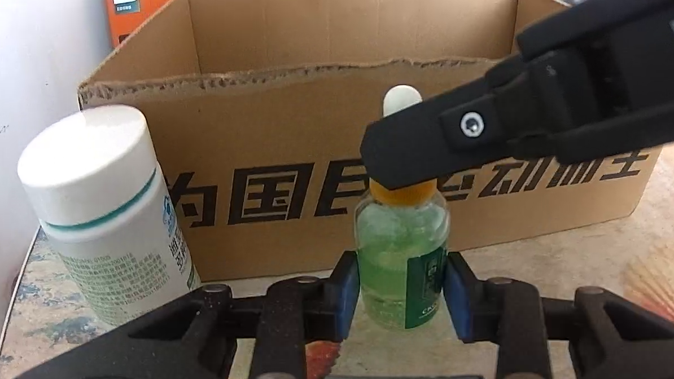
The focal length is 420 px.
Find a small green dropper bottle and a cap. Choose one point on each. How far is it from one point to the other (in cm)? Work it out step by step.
Small green dropper bottle: at (402, 227), depth ≈ 11.5 cm
Cap: at (88, 163), depth ≈ 10.2 cm
Offset across the image ≈ 9.6 cm
Depth offset = 11.5 - 10.2 = 1.3 cm
Straight-line distance = sqrt(offset across the image^2 + depth offset^2) = sqrt(9.6^2 + 1.3^2) = 9.7 cm
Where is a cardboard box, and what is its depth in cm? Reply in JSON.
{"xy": [257, 87], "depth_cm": 14.7}
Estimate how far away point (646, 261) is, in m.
0.226
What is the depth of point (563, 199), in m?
0.228
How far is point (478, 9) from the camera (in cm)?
37.3
